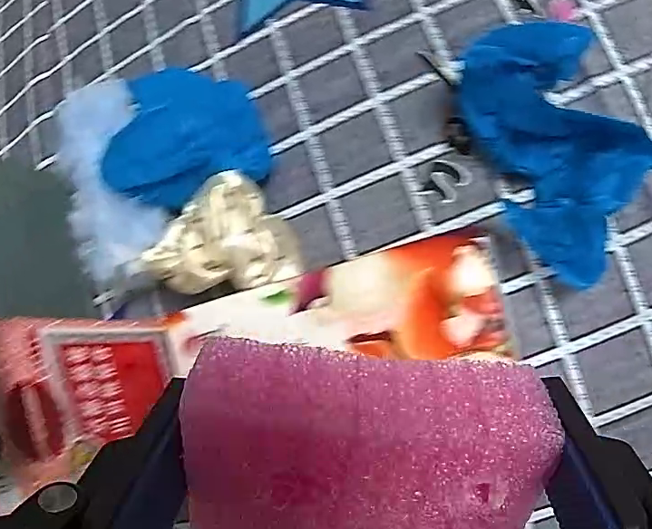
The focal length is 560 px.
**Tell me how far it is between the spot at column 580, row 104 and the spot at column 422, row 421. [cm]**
22.3 centimetres

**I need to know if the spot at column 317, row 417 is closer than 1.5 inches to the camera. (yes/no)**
No

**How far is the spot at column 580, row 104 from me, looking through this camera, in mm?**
255 millimetres

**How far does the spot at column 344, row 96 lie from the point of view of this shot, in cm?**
30.3 centimetres

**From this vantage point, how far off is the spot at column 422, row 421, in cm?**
9.5 centimetres

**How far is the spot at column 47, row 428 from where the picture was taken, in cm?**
18.0 centimetres

